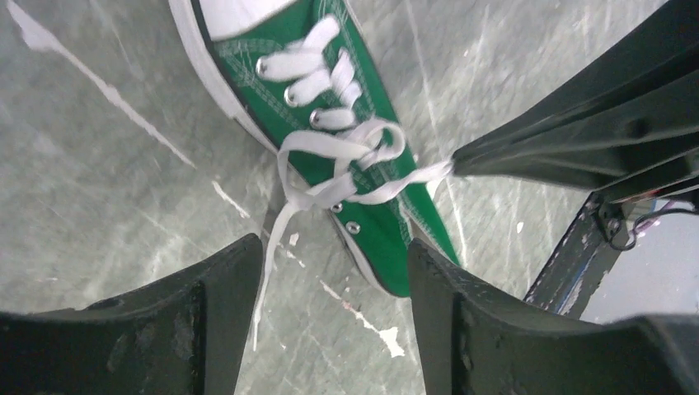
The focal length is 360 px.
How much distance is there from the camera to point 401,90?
0.260 m

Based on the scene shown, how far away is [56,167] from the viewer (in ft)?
0.546

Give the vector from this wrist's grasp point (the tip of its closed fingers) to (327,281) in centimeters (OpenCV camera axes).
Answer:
(-0.9, 4.1, 10.4)

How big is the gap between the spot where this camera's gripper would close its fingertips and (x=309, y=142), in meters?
0.052

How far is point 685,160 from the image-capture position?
148mm

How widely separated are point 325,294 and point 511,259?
0.212m

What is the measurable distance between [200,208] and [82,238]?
57mm

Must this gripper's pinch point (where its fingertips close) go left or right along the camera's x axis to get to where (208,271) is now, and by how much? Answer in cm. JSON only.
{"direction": "left", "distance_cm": 3.3}

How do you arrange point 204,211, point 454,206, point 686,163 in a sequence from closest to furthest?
point 686,163, point 204,211, point 454,206

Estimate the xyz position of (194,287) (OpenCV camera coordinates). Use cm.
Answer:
(-3.9, 2.2, 8.9)

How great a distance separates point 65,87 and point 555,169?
0.806 feet

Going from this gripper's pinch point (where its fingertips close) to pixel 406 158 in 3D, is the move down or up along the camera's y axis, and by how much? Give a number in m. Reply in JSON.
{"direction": "up", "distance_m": 0.042}

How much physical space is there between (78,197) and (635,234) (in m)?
0.617

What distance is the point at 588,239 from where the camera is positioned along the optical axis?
43.3 cm

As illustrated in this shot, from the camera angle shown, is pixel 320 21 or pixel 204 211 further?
pixel 204 211

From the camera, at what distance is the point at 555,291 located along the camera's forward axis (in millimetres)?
411

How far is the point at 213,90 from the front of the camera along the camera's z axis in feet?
0.567

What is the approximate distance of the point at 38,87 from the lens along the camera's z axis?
159mm

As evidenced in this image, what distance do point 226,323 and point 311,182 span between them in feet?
0.323

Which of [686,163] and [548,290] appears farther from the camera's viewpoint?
[548,290]

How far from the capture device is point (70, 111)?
0.544 feet

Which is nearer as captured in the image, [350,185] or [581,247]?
[350,185]

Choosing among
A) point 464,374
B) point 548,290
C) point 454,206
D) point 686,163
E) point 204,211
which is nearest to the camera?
point 464,374

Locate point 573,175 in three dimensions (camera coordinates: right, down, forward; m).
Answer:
(0.119, -0.013, 0.188)

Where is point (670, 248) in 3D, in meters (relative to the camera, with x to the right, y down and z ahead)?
(0.531, 0.081, 0.580)

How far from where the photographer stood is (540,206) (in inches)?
14.67

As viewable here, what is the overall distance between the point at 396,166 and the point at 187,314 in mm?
142
